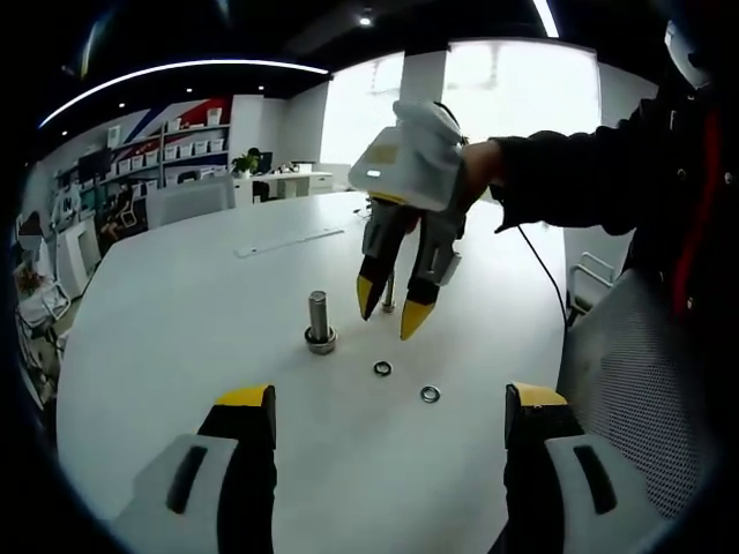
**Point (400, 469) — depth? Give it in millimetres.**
147

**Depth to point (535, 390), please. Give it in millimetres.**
89

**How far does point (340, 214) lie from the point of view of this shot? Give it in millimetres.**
842

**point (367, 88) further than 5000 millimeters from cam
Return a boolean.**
false

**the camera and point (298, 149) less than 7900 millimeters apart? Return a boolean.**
true

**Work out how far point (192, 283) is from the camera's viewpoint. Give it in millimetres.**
340

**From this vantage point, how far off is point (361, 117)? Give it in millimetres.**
3117

